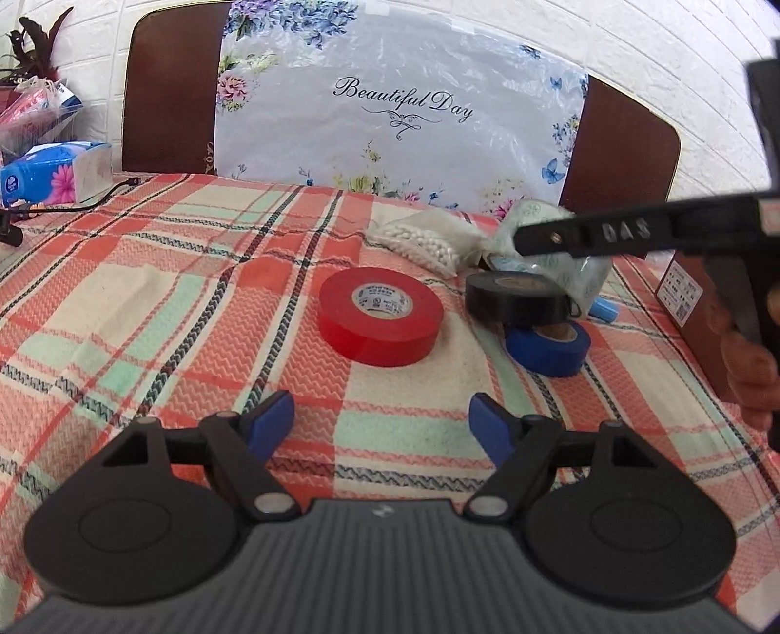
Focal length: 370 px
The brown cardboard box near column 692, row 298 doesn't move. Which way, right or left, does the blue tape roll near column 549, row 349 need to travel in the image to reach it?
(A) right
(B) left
A
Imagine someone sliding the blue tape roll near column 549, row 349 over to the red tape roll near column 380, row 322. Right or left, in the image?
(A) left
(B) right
A
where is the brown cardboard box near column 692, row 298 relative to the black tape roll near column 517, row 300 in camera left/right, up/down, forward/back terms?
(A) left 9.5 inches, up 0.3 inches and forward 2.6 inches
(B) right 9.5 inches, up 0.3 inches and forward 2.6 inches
B
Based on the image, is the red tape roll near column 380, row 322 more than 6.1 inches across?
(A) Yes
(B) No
B
